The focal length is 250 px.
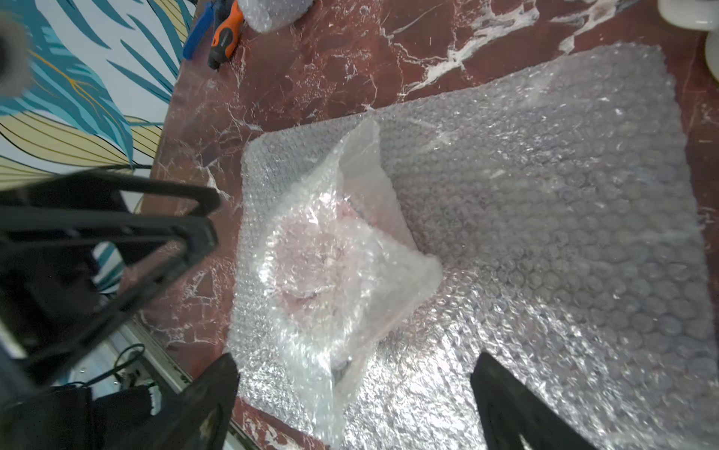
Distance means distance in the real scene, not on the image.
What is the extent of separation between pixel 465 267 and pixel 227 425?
179 millimetres

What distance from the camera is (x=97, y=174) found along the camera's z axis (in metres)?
0.16

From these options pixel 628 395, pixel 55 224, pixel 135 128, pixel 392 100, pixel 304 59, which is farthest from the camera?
pixel 135 128

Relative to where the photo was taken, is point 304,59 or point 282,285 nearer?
point 282,285

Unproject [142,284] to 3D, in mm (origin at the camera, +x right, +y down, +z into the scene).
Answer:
(-96, 26, 115)

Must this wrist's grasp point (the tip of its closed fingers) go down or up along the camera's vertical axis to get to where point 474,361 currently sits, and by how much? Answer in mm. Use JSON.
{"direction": "down", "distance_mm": 47}

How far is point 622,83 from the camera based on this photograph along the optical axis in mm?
173

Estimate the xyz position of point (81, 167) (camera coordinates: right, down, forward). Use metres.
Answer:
(-0.519, -0.096, 0.482)

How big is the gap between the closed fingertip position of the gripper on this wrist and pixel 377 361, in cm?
14.6

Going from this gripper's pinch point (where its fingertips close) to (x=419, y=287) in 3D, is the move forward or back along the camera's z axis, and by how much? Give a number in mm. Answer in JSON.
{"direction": "forward", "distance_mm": 35}

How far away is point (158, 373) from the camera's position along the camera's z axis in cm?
38.2

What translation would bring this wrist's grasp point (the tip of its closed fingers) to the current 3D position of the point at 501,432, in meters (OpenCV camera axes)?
(0.047, 0.012, -0.015)

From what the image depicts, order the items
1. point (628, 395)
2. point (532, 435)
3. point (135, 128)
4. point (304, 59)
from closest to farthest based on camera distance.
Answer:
point (532, 435)
point (628, 395)
point (304, 59)
point (135, 128)

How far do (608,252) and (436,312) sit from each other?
11.8cm

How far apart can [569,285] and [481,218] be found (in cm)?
6.9

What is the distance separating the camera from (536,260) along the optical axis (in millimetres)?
181

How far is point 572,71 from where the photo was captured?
0.616 feet

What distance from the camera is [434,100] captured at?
0.775ft

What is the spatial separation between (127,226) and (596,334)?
0.26 m

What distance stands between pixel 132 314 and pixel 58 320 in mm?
23

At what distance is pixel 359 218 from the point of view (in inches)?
5.97

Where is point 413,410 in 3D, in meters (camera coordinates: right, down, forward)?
(0.049, 0.142, 0.204)

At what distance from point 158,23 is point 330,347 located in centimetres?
72.8

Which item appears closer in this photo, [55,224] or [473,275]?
[55,224]

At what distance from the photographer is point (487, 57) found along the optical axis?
220mm

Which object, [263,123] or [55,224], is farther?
[263,123]

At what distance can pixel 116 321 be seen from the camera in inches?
4.34
